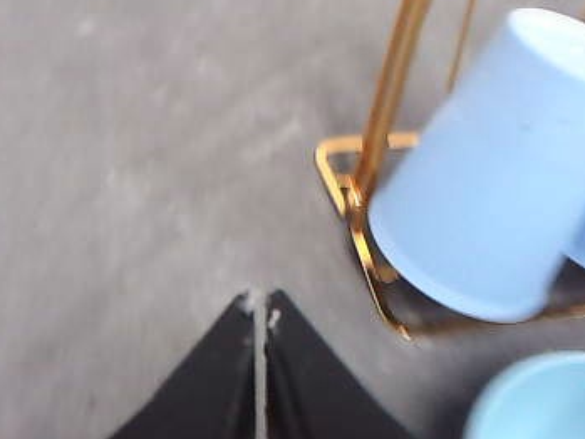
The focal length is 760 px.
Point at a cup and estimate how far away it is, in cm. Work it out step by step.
Position in the image: (476, 216)
Endpoints: (434, 299), (571, 19)
Apparent size = sqrt((571 - 434)**2 + (299 - 19)**2) = 312 px
True size ~ 12.4 cm
Distance = focal length * true size / apparent size = 760 * 12.4 / 312 = 30.2 cm
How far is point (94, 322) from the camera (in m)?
0.343
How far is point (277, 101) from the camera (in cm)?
47.8
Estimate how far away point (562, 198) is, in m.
0.289
